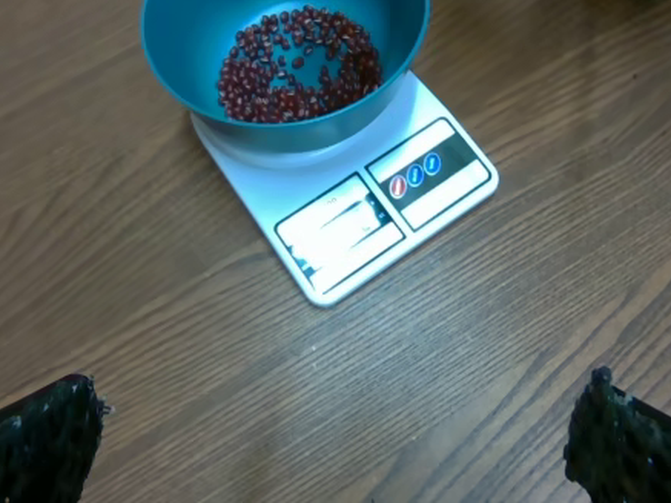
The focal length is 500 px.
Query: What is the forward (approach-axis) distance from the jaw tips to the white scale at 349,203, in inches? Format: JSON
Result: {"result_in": 9.1}
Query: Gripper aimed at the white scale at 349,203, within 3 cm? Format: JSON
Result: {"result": false}
